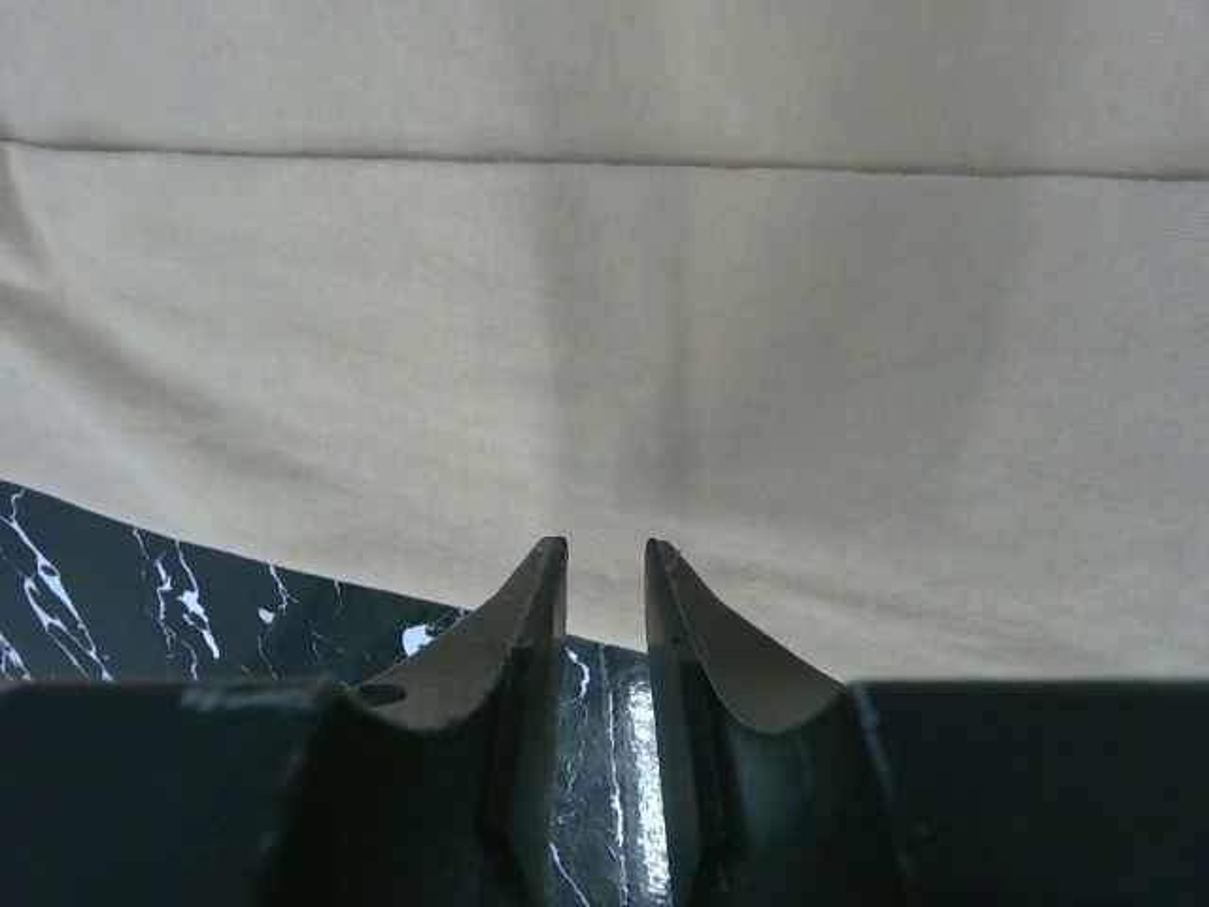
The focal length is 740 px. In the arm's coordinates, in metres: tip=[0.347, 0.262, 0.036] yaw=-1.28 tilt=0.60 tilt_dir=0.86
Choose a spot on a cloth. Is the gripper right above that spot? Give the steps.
Cloth: at (624, 301)
Where the gripper would land: (635, 515)
Offset right in the image ≈ -0.001 m
Offset up in the image ≈ 0.048 m
Image right, in the arm's axes = (cos(yaw), sin(yaw)) = (cos(-1.28), sin(-1.28)) = (0.287, -0.958)
Image up, in the arm's axes = (-sin(yaw), cos(yaw)) = (0.958, 0.287)
Move = offset right * image right + offset up * image up = -0.001 * (0.287, -0.958) + 0.048 * (0.958, 0.287) = (0.046, 0.015) m
Goal = tip + move = (0.347, 0.262) + (0.046, 0.015) = (0.393, 0.277) m
Length of the move = sqrt(0.046^2 + 0.015^2) = 0.048 m
Lined up (within 0.02 m)? 0.048 >= 0.02, so no
